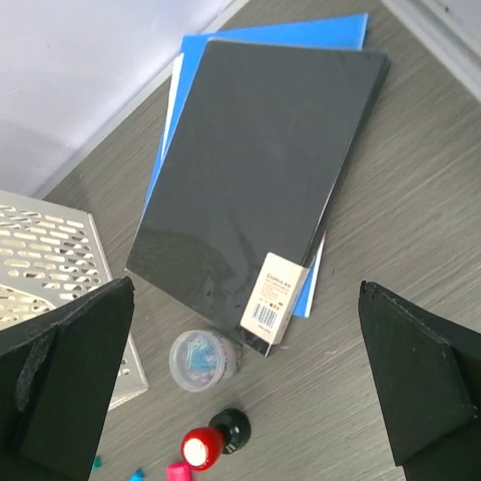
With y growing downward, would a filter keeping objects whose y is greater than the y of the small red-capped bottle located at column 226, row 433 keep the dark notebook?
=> no
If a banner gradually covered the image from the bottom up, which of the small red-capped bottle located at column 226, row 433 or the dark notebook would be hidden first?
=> the small red-capped bottle
